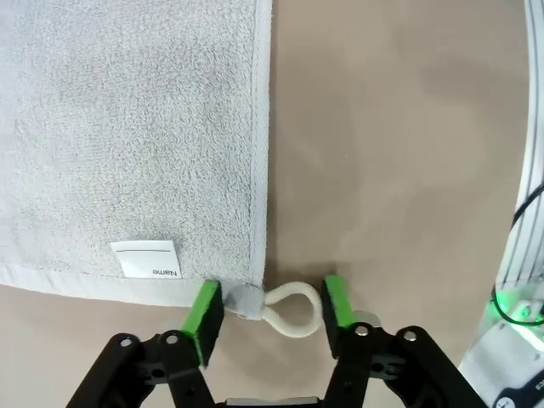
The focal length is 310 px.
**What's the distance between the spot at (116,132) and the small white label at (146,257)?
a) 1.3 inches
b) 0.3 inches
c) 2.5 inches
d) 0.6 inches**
c) 2.5 inches

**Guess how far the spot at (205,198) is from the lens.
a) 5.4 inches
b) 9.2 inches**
a) 5.4 inches

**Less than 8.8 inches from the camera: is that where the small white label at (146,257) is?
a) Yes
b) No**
a) Yes

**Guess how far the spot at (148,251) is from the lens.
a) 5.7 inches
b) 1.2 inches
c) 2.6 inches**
a) 5.7 inches

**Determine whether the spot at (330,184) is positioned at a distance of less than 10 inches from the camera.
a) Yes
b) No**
a) Yes

